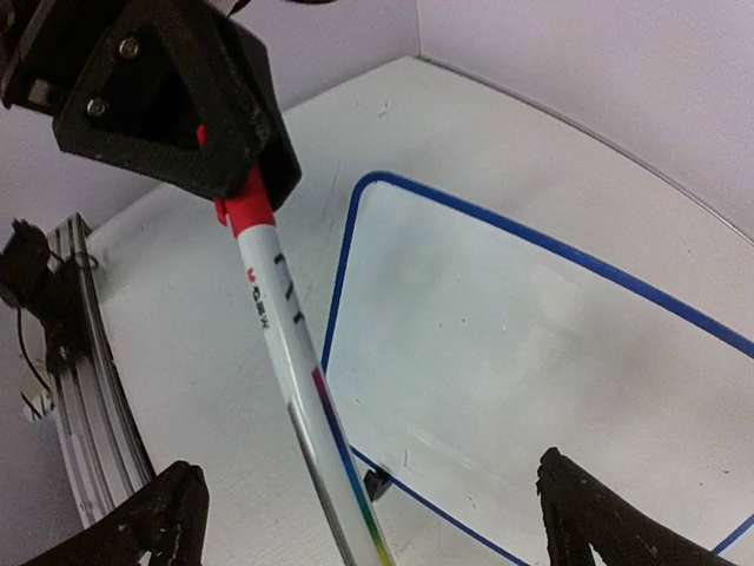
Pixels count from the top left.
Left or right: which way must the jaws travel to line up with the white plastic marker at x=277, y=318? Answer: Left.
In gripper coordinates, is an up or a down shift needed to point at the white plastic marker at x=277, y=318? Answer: Up.
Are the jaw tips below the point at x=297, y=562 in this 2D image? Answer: No.
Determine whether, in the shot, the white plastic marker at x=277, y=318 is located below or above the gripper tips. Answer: Above.
